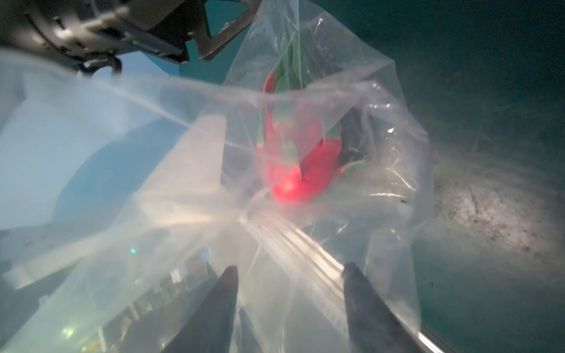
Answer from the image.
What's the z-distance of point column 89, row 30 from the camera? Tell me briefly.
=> 136mm, roughly.
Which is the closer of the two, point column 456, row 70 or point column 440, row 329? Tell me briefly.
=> Point column 456, row 70 is nearer the lens.
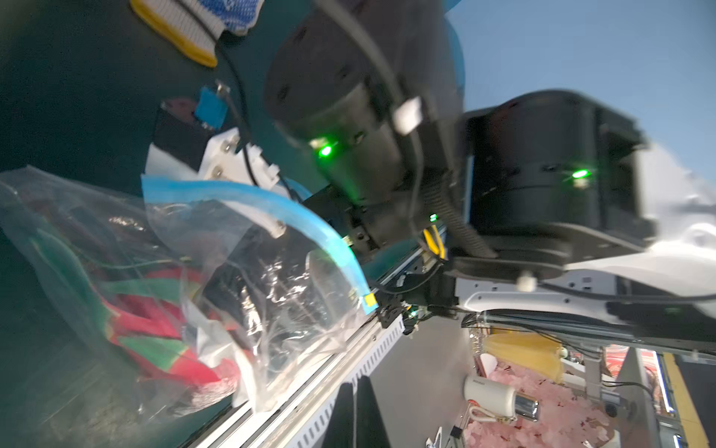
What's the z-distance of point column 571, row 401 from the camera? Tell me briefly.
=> 766mm, roughly.
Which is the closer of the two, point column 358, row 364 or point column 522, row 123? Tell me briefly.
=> Point column 522, row 123 is nearer the lens.
